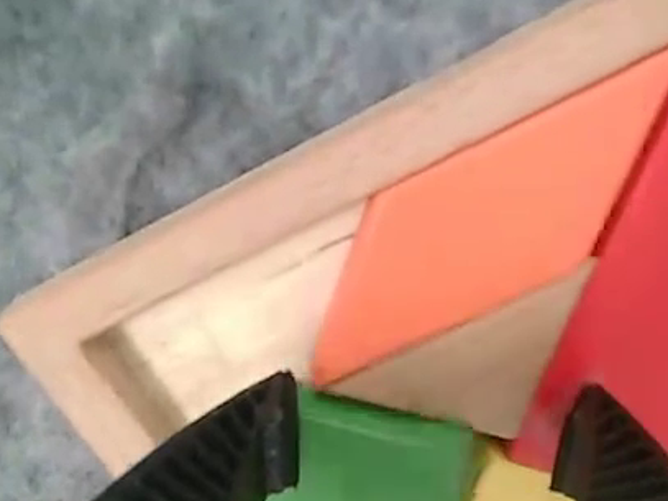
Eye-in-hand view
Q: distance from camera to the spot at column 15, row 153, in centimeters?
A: approx. 11.9 cm
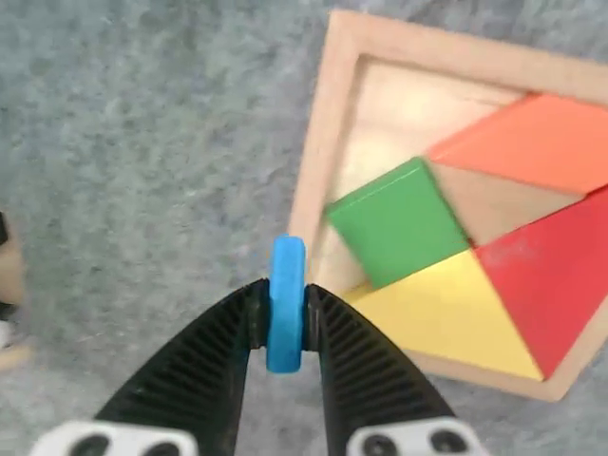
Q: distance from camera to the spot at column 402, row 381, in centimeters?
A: approx. 9.0 cm
